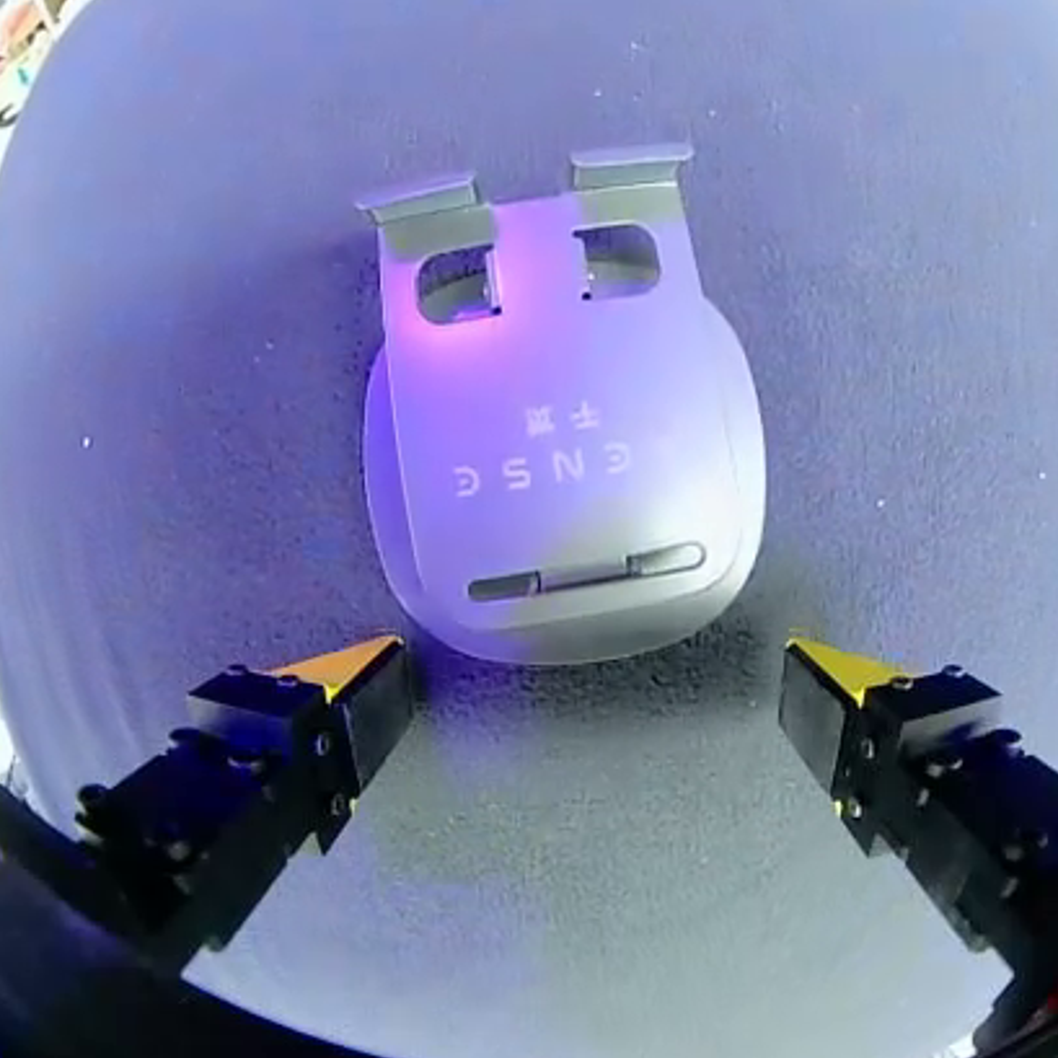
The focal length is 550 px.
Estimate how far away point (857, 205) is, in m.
0.12
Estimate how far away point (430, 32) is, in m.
0.11
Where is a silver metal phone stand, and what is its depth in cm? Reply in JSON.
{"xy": [562, 469], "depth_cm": 9.2}
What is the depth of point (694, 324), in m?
0.10
